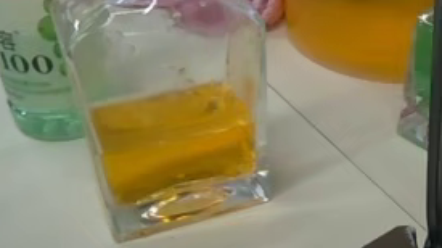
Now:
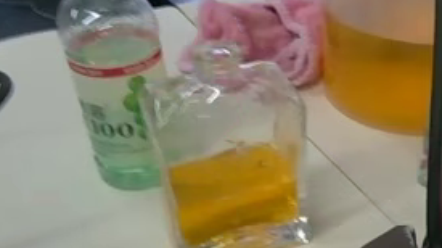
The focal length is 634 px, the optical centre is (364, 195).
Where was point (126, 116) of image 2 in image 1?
[42, 46]
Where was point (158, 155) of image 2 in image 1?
[78, 87]
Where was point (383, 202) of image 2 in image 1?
[357, 154]
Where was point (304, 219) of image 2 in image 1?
[263, 173]
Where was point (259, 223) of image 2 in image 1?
[209, 176]
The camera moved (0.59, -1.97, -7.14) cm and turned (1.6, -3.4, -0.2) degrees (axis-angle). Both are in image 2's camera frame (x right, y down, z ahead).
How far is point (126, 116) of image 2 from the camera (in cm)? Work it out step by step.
Same point in image 1: (42, 46)
Lens distortion: small
With the camera's turn undone = (42, 46) rotated by (-1.6, 3.4, 0.2) degrees = (90, 67)
Parallax in y = 67 - 116 = -49 px
Pixels from centre = 67 - 195 = -128 px
Depth = (focal length × move down - pixels from centre × move ahead) / parallax = (634 × (-1.97) - (-128) × (-7.14)) / (-49) = (-1248.98 - 913.92) / (-49) = -2162.9 / (-49) = 44.1 cm
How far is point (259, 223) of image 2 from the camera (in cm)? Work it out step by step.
Same point in image 1: (209, 176)
Lens distortion: small
With the camera's turn undone = (209, 176) rotated by (-1.6, 3.4, 0.2) degrees = (248, 193)
Parallax in y = 193 - 223 = -30 px
Pixels from centre = 193 - 195 = -2 px
Depth = (focal length × move down - pixels from centre × move ahead) / parallax = (634 × (-1.97) - (-2) × (-7.14)) / (-30) = (-1248.98 - 14.28) / (-30) = -1263.26 / (-30) = 42.1 cm
